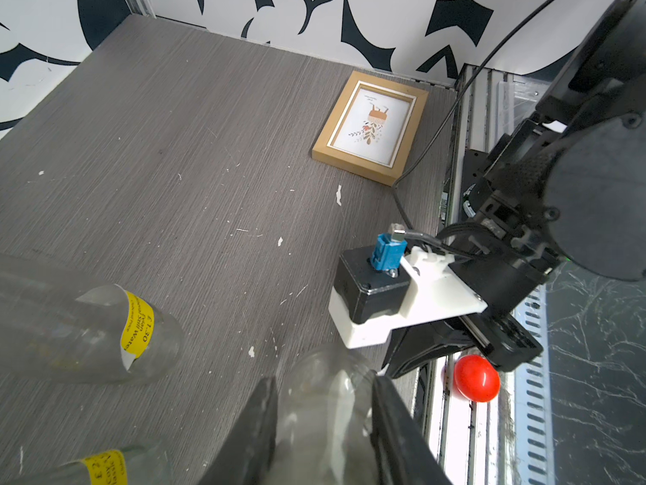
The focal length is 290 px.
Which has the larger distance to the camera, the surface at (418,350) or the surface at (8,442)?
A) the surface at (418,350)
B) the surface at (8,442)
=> B) the surface at (8,442)
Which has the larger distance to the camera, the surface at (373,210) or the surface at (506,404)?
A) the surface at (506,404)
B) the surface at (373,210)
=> B) the surface at (373,210)
